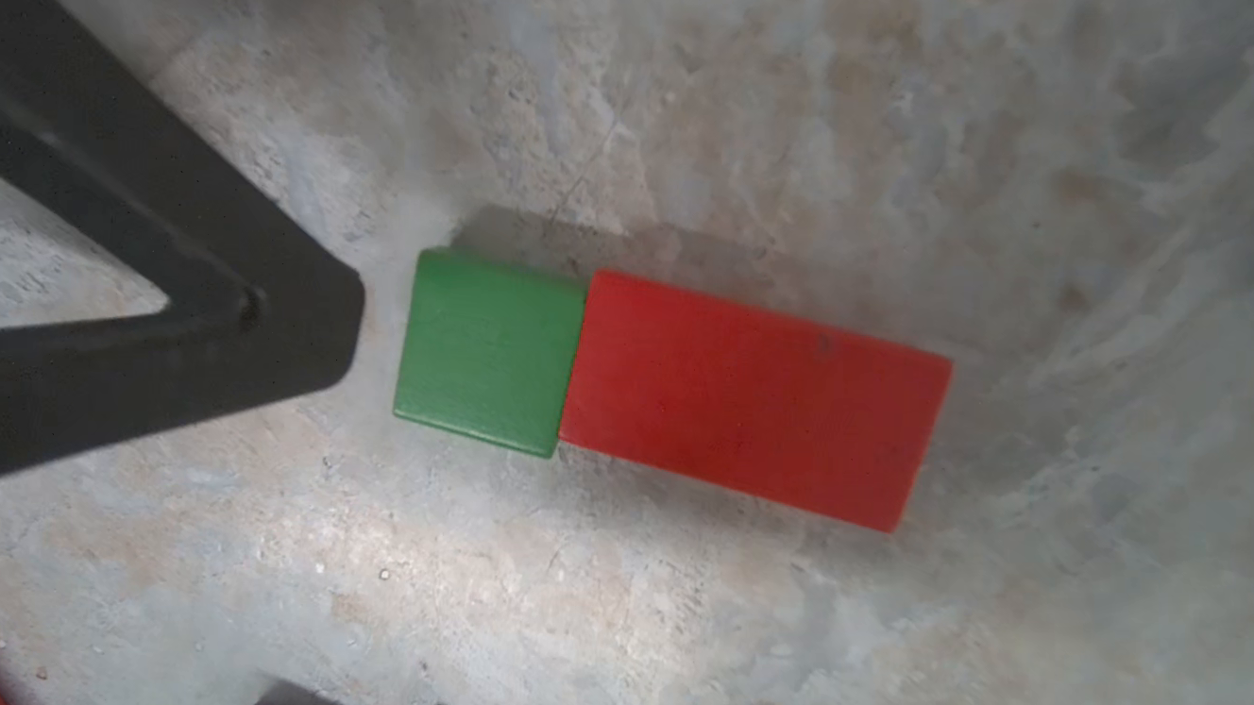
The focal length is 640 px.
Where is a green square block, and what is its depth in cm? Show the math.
Pixel: (489, 351)
Opposite edges: (470, 438), (505, 264)
Apparent size = sqrt((505 - 470)**2 + (438 - 264)**2) = 177 px
Physical size ~ 3.0 cm
Depth = focal length * physical size / apparent size = 640 * 3.0 / 177 = 10.8 cm
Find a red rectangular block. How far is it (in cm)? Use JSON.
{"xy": [755, 396], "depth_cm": 10.9}
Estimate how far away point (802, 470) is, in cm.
11.0
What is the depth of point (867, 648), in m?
0.131
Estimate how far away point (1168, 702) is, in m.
0.124
